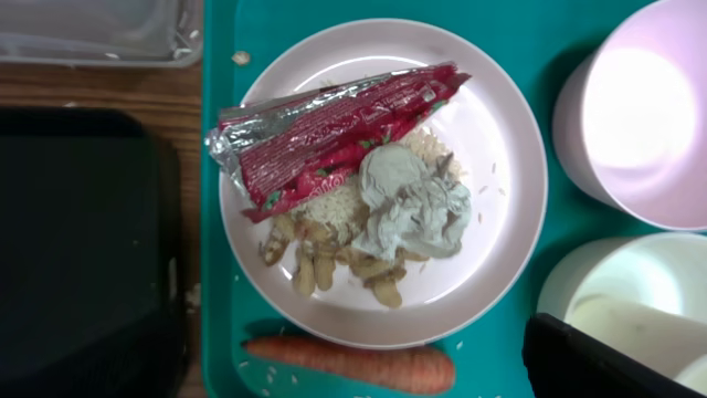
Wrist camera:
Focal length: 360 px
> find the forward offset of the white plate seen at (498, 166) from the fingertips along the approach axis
137 millimetres
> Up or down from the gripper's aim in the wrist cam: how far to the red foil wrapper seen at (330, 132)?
up 24 millimetres
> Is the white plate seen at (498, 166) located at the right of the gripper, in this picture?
yes
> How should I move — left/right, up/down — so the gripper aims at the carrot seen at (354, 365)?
right 0 millimetres; down 110 millimetres
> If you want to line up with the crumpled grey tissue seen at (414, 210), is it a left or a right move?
right
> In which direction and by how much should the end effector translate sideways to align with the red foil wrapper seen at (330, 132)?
left 11 millimetres
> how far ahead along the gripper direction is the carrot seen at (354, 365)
77 millimetres
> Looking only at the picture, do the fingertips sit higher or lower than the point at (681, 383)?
higher
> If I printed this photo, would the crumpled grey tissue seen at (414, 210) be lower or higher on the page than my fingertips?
higher
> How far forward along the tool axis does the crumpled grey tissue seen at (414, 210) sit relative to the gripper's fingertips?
73 millimetres
